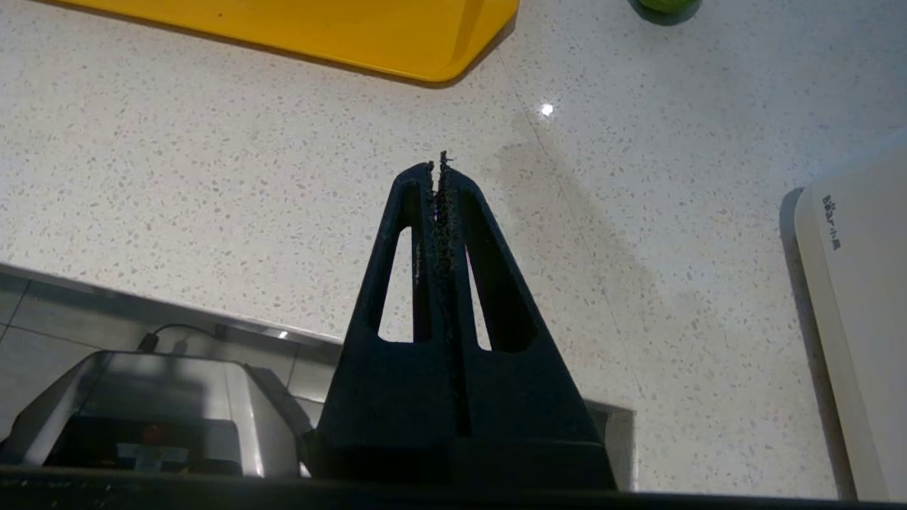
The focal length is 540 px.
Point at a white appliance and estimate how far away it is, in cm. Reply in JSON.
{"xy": [856, 204], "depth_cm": 29.7}
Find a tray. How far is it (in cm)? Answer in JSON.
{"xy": [402, 18], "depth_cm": 41.0}
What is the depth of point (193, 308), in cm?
32.3
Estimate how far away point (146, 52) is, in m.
0.393
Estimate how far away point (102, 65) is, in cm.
38.7
